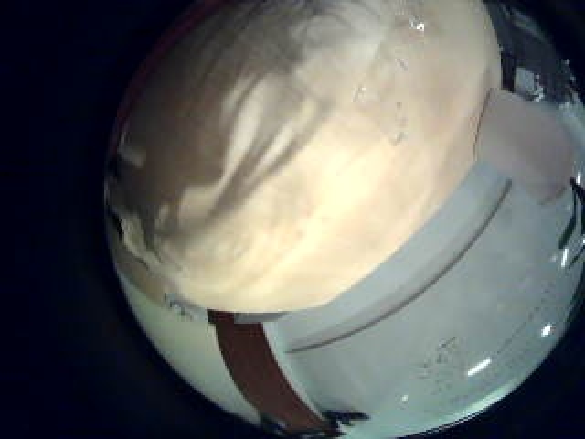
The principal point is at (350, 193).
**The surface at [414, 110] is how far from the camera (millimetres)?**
93

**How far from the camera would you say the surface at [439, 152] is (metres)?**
0.150

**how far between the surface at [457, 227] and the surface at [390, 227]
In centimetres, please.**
62.8

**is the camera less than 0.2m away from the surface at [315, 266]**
Yes

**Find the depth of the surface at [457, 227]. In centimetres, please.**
57.4

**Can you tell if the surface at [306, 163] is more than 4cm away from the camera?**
Yes

